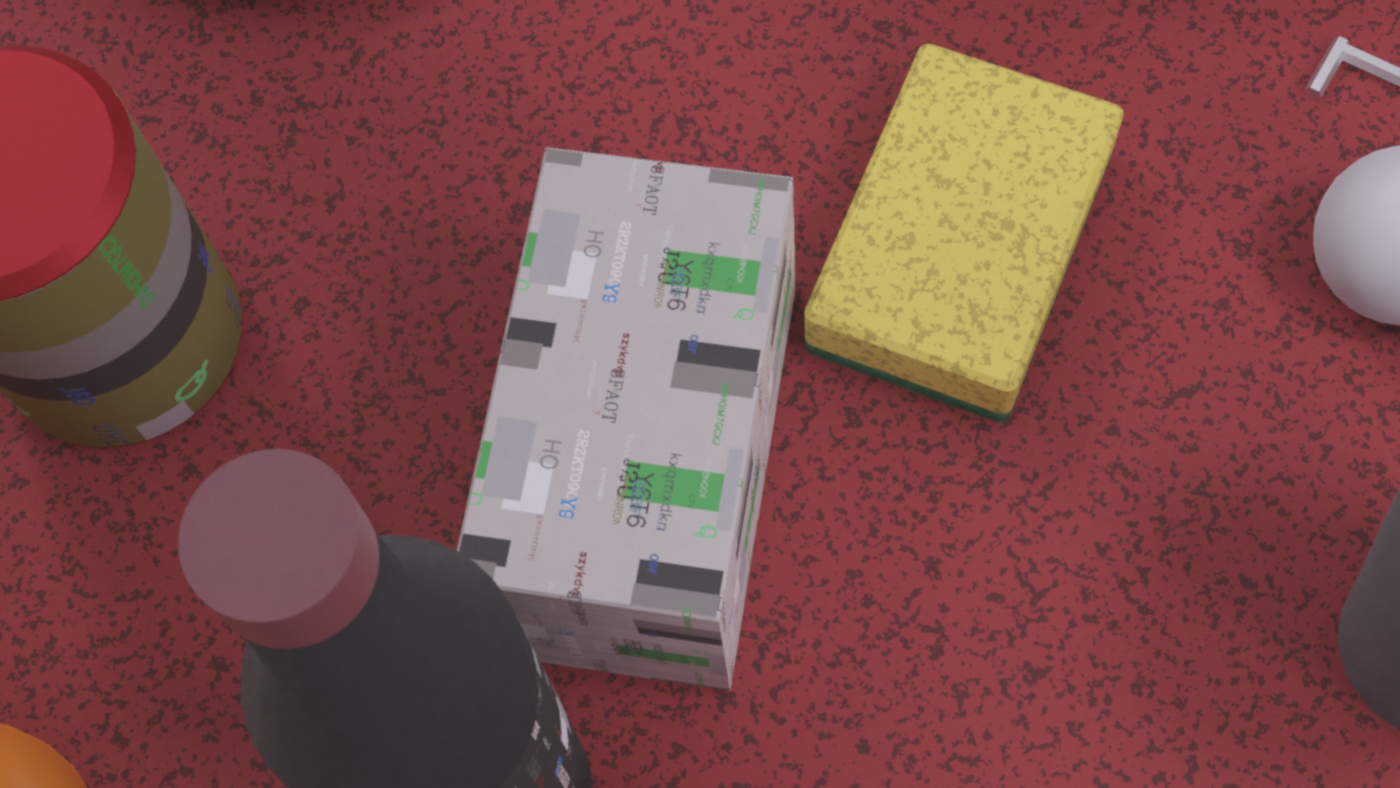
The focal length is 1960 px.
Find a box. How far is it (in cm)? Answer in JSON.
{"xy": [636, 413], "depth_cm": 49.9}
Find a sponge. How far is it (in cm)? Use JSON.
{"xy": [962, 232], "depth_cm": 56.4}
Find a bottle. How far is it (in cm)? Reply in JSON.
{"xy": [368, 641], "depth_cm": 34.8}
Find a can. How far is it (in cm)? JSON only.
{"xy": [100, 266], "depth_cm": 49.4}
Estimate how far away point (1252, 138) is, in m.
0.601
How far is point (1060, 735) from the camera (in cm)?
53.5
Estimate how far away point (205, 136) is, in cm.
62.0
